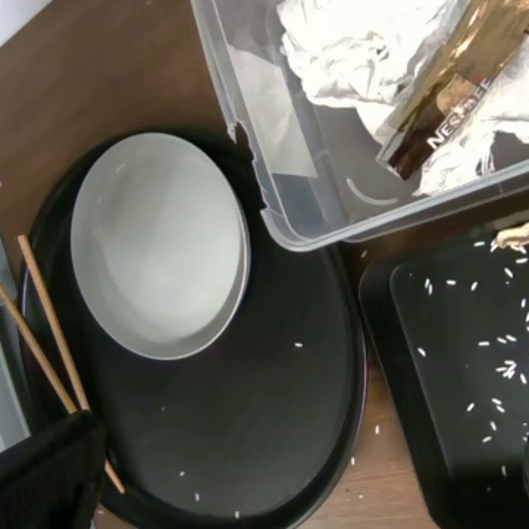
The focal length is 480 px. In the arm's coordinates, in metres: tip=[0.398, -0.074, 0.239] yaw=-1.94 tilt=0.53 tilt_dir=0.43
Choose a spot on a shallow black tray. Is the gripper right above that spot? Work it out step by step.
Shallow black tray: pixel (438, 322)
Going straight down, the gripper lands at: (456, 294)
Error right in the image: about -0.011 m
Error up in the image: about -0.019 m
Image right, in the arm's axes = (cos(yaw), sin(yaw)) = (cos(-1.94), sin(-1.94)) = (-0.361, -0.933)
Image up, in the arm's axes = (-sin(yaw), cos(yaw)) = (0.933, -0.361)
Move = error right * image right + error up * image up = -0.011 * (-0.361, -0.933) + (-0.019) * (0.933, -0.361) = (-0.014, 0.017) m
Target = tip + move = (0.398, -0.074) + (-0.014, 0.017) = (0.384, -0.057) m
Distance to move = sqrt((-0.014)^2 + 0.017^2) = 0.022 m
Lined up (within 0.02 m)? 0.022 >= 0.02, so no
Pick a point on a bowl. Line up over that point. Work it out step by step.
Bowl: pixel (160, 250)
Going straight down, the gripper lands at: (456, 294)
Error right in the image: about -0.247 m
Error up in the image: about 0.024 m
Image right, in the arm's axes = (cos(yaw), sin(yaw)) = (cos(-1.94), sin(-1.94)) = (-0.361, -0.933)
Image up, in the arm's axes = (-sin(yaw), cos(yaw)) = (0.933, -0.361)
Move = error right * image right + error up * image up = -0.247 * (-0.361, -0.933) + 0.024 * (0.933, -0.361) = (0.112, 0.222) m
Target = tip + move = (0.398, -0.074) + (0.112, 0.222) = (0.510, 0.148) m
Distance to move = sqrt(0.112^2 + 0.222^2) = 0.249 m
Lined up before moving (within 0.02 m)? 0.249 >= 0.02, so no
